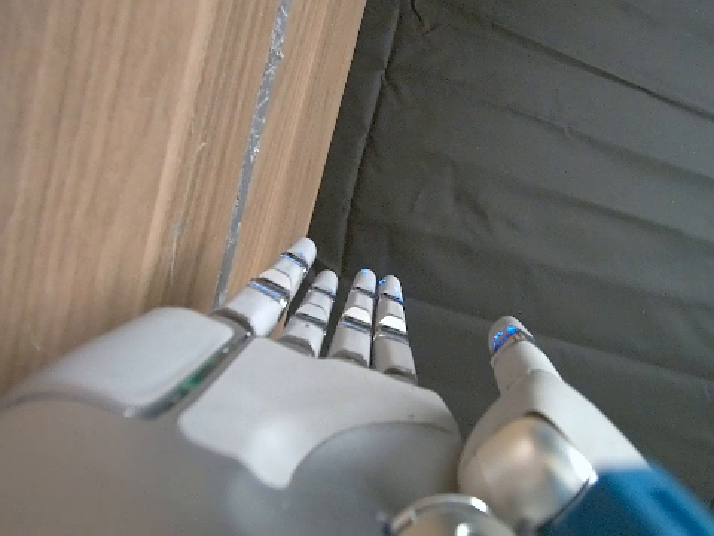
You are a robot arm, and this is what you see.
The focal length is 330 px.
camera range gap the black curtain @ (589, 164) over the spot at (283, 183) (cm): 13.7
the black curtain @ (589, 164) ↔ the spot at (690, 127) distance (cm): 16.7
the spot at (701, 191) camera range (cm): 46.1
